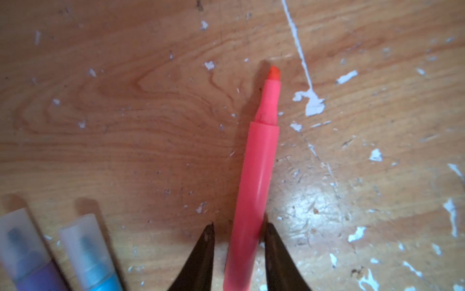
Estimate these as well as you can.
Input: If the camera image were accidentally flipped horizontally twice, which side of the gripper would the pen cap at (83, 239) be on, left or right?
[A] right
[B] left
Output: B
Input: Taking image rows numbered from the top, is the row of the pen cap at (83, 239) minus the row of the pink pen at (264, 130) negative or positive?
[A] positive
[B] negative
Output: A
